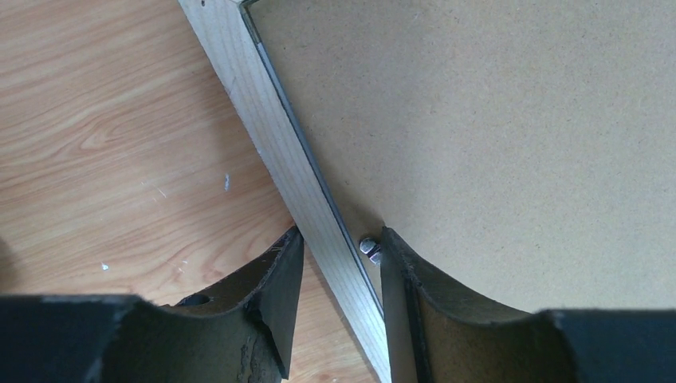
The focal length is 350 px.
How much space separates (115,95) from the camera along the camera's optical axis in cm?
11.9

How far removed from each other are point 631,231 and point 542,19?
0.125m

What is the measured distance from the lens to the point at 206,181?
0.138 metres

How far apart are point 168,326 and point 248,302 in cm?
3.6

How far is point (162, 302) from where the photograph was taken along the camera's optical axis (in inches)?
6.17

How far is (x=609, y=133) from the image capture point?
15.3 cm

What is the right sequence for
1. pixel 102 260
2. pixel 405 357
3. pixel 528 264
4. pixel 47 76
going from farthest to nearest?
1. pixel 528 264
2. pixel 102 260
3. pixel 47 76
4. pixel 405 357

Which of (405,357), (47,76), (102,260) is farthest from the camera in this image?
(102,260)

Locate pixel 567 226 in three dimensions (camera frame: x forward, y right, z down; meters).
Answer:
(0.170, 0.112, 0.016)

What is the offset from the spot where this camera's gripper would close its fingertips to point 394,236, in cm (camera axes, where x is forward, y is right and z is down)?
(-1.9, 2.0, -0.2)

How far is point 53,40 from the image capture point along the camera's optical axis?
11.0cm

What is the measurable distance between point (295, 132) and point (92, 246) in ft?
0.321

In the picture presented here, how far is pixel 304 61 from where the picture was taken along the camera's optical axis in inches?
4.76

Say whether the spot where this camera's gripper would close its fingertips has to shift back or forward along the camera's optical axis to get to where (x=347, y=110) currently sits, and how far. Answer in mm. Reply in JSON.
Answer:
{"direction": "back", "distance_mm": 18}

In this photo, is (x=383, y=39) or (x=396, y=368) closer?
(x=396, y=368)

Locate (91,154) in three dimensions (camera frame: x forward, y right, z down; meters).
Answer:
(0.126, -0.093, -0.015)

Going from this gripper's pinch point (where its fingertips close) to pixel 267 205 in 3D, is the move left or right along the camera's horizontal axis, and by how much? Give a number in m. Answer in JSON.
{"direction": "left", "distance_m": 0.031}

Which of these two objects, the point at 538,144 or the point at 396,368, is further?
the point at 538,144

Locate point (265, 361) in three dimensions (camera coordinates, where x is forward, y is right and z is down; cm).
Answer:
(7.0, -1.6, 3.4)

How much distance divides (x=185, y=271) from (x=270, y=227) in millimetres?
43

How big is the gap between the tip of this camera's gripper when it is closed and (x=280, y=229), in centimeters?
2.7

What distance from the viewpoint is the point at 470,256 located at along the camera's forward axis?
169 millimetres

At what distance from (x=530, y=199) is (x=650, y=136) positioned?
62 millimetres

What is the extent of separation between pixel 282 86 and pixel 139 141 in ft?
0.188

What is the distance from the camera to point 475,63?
131 mm

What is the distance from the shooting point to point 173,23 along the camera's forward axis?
11.4 cm

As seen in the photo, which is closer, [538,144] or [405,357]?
[405,357]
